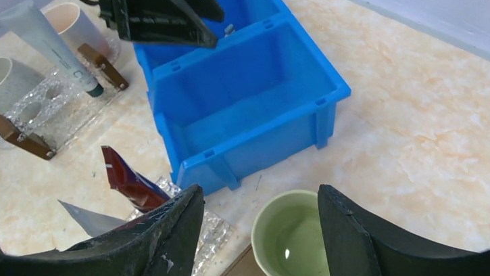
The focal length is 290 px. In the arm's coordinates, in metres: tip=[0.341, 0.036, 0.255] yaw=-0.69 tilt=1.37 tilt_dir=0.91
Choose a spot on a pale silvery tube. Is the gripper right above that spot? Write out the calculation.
Pale silvery tube: at (23, 19)
Going straight down, the gripper lands at: (291, 257)
Gap right in the image ≈ -0.341 m
Gap up in the image ≈ 0.285 m
Image right, in the arm's axes = (cos(yaw), sin(yaw)) = (cos(-0.69), sin(-0.69)) = (0.771, -0.637)
Image up, in the arm's axes = (-sin(yaw), cos(yaw)) = (0.637, 0.771)
Move = gap right × image right + gap up × image up = -0.341 × (0.771, -0.637) + 0.285 × (0.637, 0.771) = (-0.081, 0.437) m
New position = tip + move = (0.341, 0.036) + (-0.081, 0.437) = (0.260, 0.473) m
Distance to move = √((-0.081)² + 0.437²) = 0.444 m
Lined up (within 0.02 m)? 0.444 ≥ 0.02, so no
